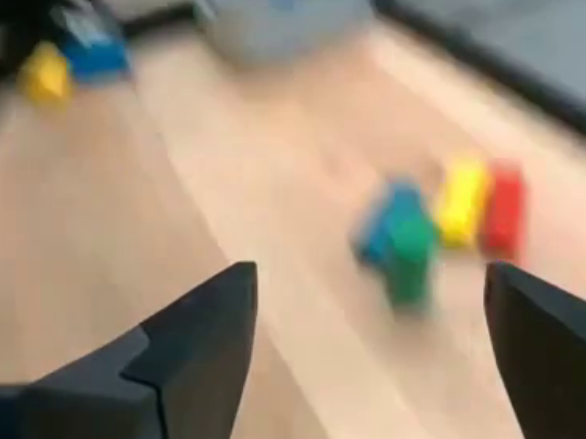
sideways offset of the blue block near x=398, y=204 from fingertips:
right: 4cm
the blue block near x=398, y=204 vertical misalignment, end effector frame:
down: 8cm
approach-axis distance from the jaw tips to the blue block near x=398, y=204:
25cm
